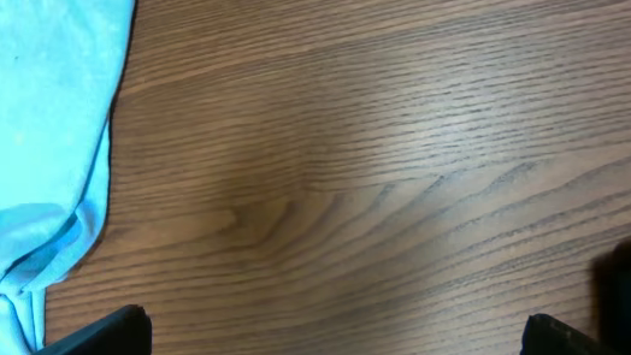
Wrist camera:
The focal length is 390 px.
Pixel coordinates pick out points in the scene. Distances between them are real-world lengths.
So how far is the point at (159, 332) from the point at (202, 230)? Round it.
Answer:
About 8 cm.
is the point at (572, 152) nearer to camera compared to the point at (202, 230)
Return a boolean.
Answer:
True
The point at (331, 169) to the point at (532, 74), how far? Round it.
Answer:
I get 13 cm.
What's the distance from my viewpoint to the point at (532, 74)? Round it.
Answer:
I'd say 22 cm.
I want to know how far the point at (428, 99) is from the camera. Round it.
Answer:
Depth: 23 cm.
